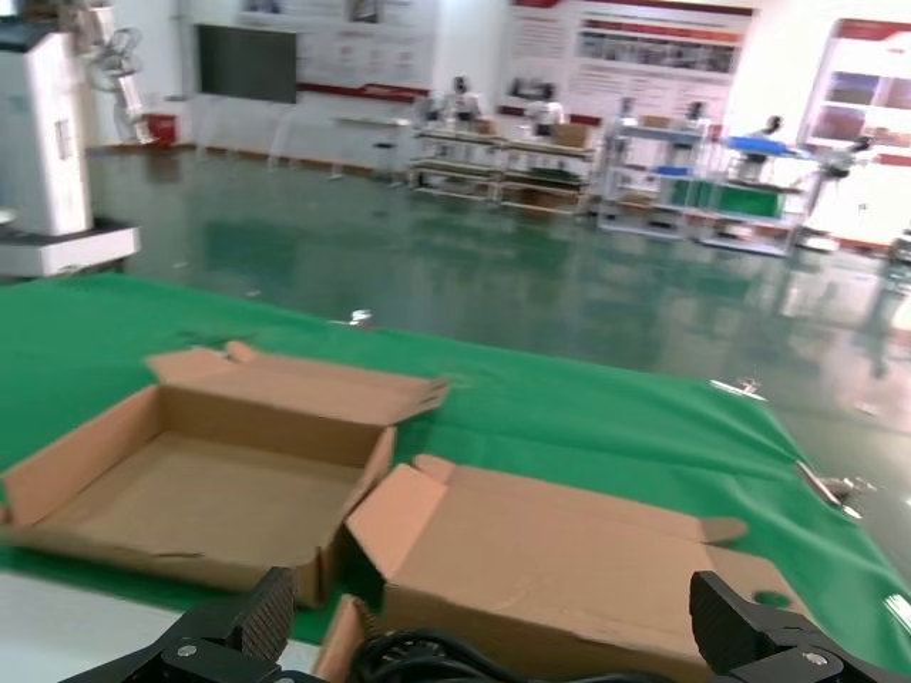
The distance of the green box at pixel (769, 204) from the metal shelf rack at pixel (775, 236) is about 45 centimetres.
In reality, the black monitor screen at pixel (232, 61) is 81 centimetres wide.
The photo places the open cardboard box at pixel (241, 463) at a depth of 53 centimetres.
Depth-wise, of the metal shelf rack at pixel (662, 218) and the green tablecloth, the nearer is the green tablecloth.
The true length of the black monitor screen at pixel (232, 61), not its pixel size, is 126 centimetres.
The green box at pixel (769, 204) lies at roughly 600 centimetres from the camera.
